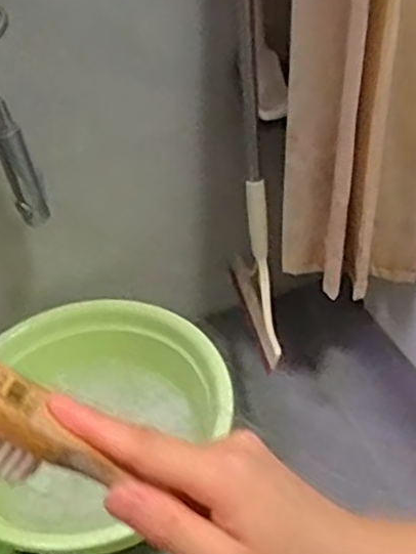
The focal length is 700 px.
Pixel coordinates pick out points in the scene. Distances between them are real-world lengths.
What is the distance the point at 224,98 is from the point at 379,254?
28.6cm

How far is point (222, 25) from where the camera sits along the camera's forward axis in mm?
813

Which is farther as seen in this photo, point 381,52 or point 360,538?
point 381,52

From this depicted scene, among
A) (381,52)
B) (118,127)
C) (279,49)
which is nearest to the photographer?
(381,52)

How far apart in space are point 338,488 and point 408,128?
47.9 cm

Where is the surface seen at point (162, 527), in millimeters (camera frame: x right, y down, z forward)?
(-20, 108, 303)

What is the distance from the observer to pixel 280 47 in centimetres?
82.8

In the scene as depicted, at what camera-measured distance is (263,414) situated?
102.9cm

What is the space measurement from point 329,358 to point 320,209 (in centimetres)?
27.6

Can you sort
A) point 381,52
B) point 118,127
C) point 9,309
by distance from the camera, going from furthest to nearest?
point 9,309
point 118,127
point 381,52

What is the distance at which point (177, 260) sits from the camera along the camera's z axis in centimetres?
107.6

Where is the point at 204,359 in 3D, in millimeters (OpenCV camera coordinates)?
(-5, 109, 928)

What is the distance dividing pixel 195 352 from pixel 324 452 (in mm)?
226

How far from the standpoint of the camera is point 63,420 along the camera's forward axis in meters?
0.312

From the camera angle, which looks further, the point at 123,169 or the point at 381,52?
the point at 123,169

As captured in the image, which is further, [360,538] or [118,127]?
[118,127]

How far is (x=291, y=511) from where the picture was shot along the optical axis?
0.310m

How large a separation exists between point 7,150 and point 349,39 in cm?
40.2

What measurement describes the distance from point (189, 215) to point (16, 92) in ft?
1.013

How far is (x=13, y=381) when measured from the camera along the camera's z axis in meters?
0.315

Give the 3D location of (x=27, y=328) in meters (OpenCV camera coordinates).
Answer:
(-0.249, 0.070, 0.954)

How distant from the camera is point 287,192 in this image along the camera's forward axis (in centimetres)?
88.1

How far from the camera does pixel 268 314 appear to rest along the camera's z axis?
944 mm
